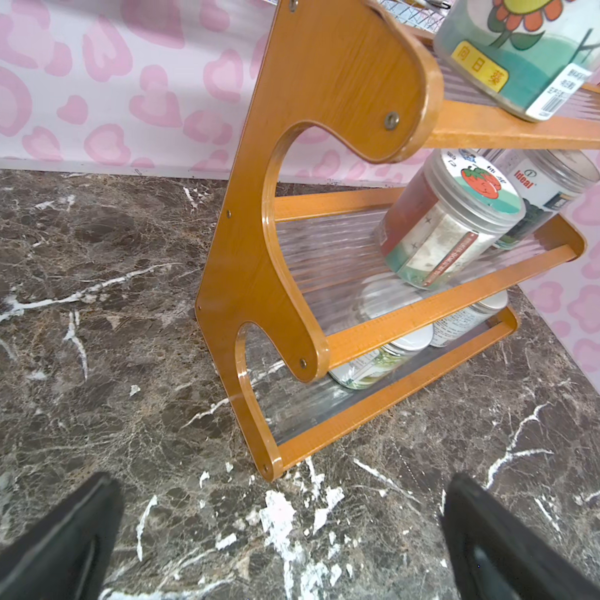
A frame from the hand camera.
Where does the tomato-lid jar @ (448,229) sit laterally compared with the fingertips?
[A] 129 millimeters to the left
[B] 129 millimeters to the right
B
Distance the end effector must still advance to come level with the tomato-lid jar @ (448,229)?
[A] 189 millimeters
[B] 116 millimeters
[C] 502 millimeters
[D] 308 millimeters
A
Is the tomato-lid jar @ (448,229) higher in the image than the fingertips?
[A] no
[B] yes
B
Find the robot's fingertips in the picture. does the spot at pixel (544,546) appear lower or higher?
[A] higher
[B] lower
B
